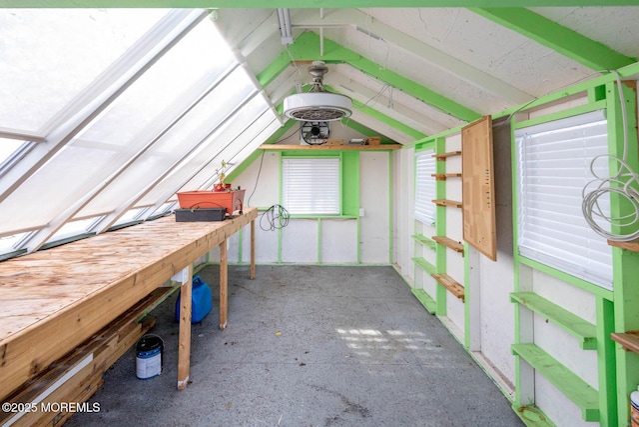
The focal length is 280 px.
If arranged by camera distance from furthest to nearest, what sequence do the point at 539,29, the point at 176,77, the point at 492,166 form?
the point at 492,166, the point at 176,77, the point at 539,29

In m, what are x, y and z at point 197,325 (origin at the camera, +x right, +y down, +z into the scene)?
(-1.26, 1.15, 2.86)

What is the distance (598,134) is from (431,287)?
248 centimetres

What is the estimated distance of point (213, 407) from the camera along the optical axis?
1.78m

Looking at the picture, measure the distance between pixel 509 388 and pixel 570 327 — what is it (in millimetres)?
844

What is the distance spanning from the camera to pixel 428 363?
7.37 ft

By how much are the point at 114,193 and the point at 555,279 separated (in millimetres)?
2989

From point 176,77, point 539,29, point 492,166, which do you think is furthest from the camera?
point 492,166

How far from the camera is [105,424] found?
164cm

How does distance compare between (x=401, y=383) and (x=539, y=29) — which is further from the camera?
(x=401, y=383)

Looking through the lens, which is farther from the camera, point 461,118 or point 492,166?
point 461,118

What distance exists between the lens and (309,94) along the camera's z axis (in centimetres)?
178

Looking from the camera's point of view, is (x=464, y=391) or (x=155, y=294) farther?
(x=155, y=294)

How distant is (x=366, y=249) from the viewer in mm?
5121

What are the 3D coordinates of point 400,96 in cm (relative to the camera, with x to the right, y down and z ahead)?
(82, -118, 282)

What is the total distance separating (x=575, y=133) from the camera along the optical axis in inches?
53.7

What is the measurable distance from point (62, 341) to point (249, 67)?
5.84ft

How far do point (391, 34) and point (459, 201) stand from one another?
5.27 ft

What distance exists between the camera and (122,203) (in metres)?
2.35

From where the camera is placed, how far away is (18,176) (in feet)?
3.95

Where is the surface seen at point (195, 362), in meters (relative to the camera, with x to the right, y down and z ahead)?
(-1.00, 1.20, 2.24)

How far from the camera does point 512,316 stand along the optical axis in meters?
1.91

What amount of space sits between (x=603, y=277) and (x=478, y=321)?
4.21 ft
